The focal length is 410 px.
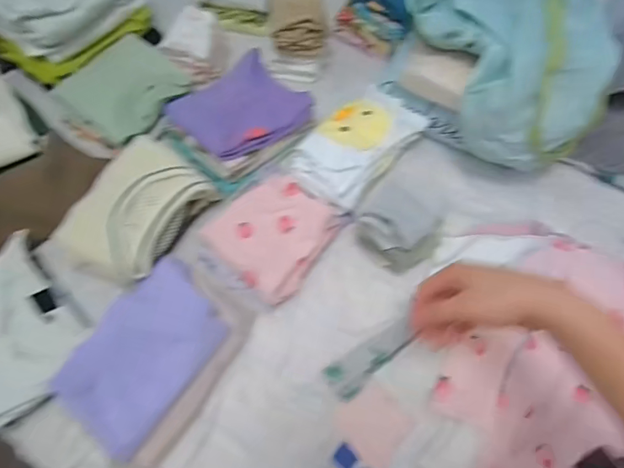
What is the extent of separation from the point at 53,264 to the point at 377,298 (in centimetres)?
47.9

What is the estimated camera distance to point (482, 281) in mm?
345

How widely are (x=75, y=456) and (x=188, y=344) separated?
0.191m

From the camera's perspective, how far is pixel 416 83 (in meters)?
0.678

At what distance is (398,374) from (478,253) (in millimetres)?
222

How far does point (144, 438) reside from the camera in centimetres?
50.2

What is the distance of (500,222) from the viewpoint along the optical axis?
2.307 ft

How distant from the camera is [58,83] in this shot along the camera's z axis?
2.222 feet

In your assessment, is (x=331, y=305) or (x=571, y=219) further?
(x=571, y=219)

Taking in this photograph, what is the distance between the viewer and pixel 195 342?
54.2 cm

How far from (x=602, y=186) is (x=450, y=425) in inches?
20.29

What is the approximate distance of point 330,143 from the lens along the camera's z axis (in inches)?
25.49

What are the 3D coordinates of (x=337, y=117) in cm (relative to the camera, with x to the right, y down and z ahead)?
(4.3, -19.1, 66.8)

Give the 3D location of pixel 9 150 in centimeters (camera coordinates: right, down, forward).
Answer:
(-49.8, -13.6, 66.7)

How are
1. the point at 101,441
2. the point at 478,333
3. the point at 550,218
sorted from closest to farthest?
the point at 101,441, the point at 478,333, the point at 550,218

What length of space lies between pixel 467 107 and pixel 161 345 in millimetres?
539

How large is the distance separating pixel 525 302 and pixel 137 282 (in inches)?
18.18

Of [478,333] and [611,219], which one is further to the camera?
[611,219]

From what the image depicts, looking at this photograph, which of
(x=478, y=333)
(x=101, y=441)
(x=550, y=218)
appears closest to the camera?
(x=101, y=441)

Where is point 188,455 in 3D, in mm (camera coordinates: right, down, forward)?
(-157, 282, 518)

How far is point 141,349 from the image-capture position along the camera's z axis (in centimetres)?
50.9

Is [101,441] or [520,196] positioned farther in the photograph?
[520,196]

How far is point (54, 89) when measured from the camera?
680 mm
